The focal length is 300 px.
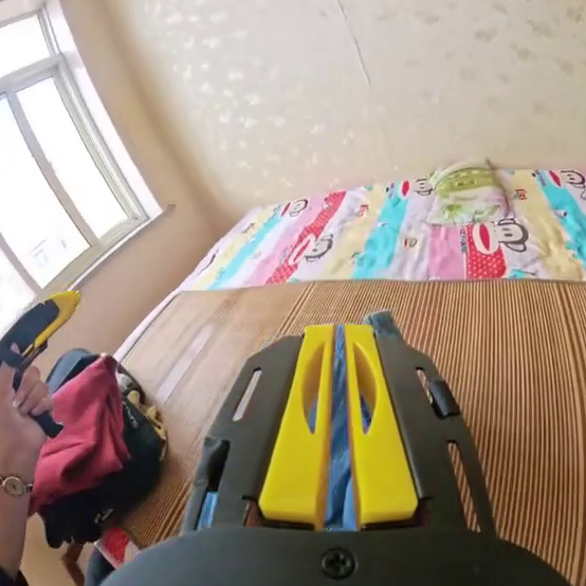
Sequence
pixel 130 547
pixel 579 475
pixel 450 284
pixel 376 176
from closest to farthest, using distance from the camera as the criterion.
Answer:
pixel 579 475
pixel 130 547
pixel 450 284
pixel 376 176

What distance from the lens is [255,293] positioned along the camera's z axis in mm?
1239

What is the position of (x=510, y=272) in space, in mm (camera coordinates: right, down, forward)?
(664, -84, 767)

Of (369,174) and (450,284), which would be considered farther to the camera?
(369,174)

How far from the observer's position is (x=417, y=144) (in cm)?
145.6

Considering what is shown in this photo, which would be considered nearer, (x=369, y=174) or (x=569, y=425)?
(x=569, y=425)

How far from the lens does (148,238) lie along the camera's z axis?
82.47 inches

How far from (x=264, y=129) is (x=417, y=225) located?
1.222 metres

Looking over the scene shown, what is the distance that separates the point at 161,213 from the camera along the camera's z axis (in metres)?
2.144

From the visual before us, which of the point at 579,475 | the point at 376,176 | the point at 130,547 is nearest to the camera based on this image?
the point at 579,475

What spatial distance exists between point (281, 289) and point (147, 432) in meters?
0.708

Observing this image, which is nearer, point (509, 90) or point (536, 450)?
point (536, 450)

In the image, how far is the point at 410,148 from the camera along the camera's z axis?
148.9 centimetres

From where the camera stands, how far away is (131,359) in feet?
4.125

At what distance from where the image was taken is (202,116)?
1.935 meters

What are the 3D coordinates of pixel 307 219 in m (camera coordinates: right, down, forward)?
(0.076, -0.424, 1.702)

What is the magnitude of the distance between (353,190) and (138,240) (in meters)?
1.534

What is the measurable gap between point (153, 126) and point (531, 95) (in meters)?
2.484

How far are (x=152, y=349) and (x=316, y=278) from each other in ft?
2.550

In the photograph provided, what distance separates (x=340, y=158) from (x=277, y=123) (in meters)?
0.458

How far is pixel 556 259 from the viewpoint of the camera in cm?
71.7

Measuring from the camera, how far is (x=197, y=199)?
93.59 inches

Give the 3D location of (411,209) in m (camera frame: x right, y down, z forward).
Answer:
(0.559, -0.413, 1.342)
